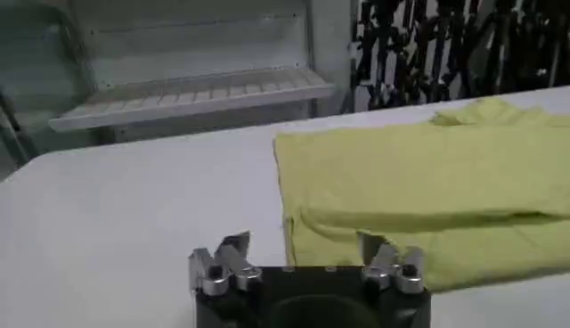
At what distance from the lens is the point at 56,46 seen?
3.440 feet

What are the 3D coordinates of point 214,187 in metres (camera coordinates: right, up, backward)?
(-0.088, -0.024, -0.359)

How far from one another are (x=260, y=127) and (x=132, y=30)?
93.3 cm

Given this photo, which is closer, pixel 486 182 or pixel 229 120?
pixel 486 182

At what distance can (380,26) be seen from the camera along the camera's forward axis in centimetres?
107.6

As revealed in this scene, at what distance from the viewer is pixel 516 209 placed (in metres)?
0.279

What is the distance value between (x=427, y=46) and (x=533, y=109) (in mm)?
709

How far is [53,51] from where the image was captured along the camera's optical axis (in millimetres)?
1033

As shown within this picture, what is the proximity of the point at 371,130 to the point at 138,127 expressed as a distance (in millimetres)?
1118

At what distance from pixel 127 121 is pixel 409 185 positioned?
2.891ft

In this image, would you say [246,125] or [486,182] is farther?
[246,125]

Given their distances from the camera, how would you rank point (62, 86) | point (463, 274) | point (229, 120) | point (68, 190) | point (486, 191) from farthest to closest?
point (229, 120)
point (62, 86)
point (68, 190)
point (486, 191)
point (463, 274)

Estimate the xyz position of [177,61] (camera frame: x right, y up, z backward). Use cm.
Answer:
(-44.5, 43.5, -120.5)

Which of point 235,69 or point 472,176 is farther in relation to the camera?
point 235,69

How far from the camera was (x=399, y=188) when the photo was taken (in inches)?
12.96

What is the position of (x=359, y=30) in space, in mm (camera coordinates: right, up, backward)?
(304, 566, -1211)

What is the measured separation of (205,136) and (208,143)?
1.39 inches

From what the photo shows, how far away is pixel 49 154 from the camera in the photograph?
488mm

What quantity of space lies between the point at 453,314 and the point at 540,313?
0.054 metres

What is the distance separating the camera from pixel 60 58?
1062 millimetres

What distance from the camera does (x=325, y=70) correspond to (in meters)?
1.086

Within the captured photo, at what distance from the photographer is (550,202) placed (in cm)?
28.8

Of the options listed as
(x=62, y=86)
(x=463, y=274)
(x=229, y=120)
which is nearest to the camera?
(x=463, y=274)
